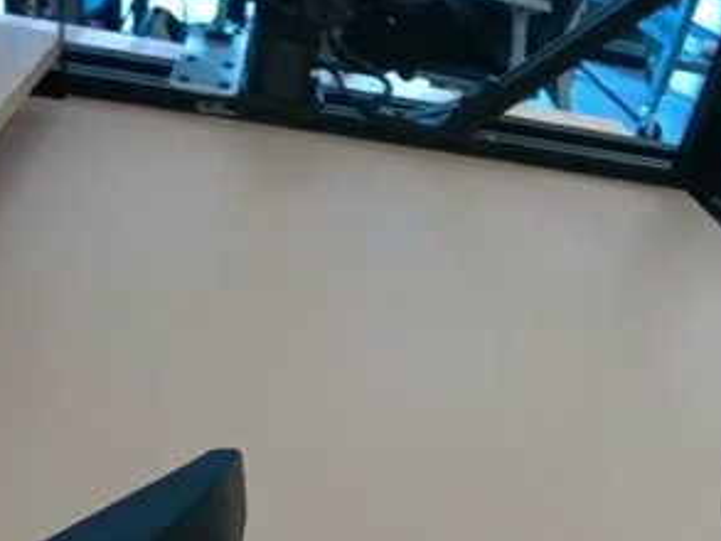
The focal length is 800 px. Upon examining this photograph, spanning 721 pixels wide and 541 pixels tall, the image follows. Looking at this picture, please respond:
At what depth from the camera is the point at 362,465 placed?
0.34 meters

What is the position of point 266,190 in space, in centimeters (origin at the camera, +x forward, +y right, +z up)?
(56.8, -6.4, 5.4)

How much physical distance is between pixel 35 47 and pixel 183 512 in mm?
562

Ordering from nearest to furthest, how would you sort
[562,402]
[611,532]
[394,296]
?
[611,532] < [562,402] < [394,296]

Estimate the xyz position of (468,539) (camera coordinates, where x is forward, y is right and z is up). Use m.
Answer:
(0.308, 0.044, -0.108)

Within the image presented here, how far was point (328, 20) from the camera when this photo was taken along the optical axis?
61.7 centimetres

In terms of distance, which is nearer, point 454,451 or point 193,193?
point 454,451

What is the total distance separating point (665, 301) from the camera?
1.758 ft

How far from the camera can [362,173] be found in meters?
0.64

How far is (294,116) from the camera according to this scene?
2.157 ft

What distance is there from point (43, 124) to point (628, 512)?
1.570 feet

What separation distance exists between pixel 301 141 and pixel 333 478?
0.39 metres

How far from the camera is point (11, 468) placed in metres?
0.30

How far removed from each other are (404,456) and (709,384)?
21.0 centimetres

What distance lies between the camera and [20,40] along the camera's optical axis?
587 millimetres

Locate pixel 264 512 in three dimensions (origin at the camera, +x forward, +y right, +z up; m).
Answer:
(0.302, -0.037, -0.093)

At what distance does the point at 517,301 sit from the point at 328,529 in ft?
0.78

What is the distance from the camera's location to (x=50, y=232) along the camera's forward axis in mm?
462

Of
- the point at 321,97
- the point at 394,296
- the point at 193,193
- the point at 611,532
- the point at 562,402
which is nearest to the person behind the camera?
the point at 611,532

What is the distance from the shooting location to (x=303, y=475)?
32.4cm

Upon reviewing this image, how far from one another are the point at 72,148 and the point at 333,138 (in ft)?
0.69

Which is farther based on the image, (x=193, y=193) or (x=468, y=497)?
(x=193, y=193)

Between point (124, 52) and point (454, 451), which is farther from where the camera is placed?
point (124, 52)
